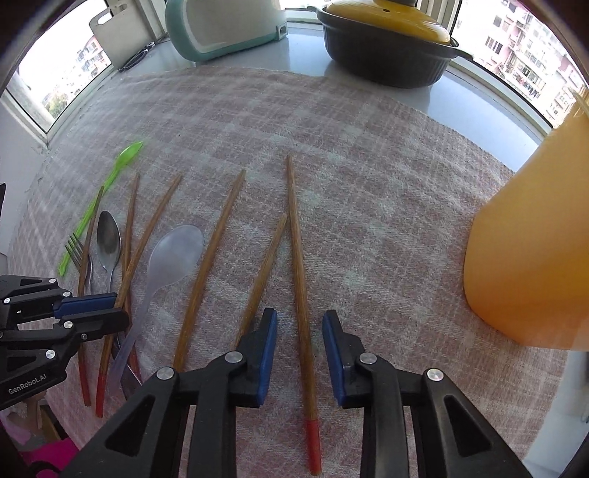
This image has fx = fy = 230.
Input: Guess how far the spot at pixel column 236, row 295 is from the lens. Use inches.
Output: 5.2 inches
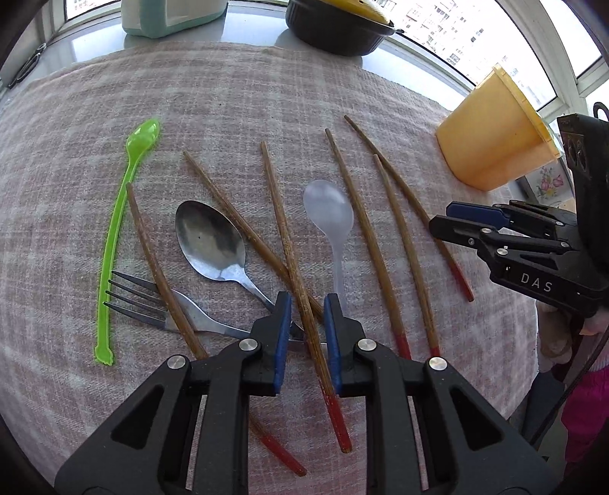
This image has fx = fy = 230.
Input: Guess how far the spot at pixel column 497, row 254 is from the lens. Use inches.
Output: 3.9 inches
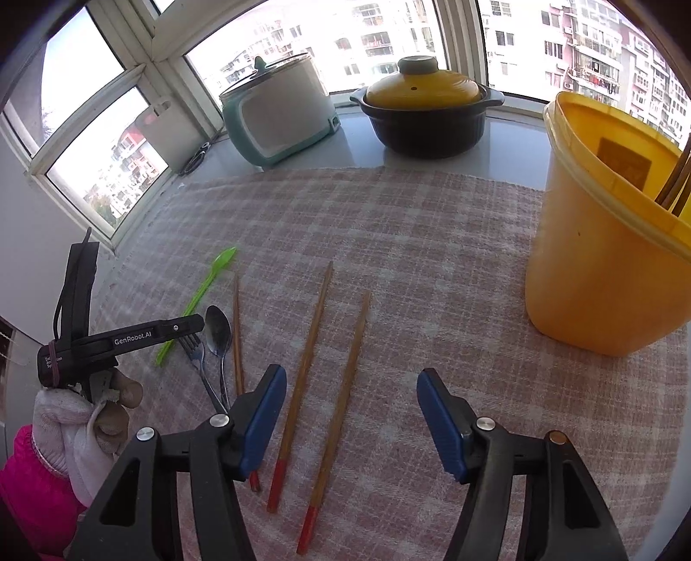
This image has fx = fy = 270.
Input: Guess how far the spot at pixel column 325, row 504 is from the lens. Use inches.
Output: 5.8 inches
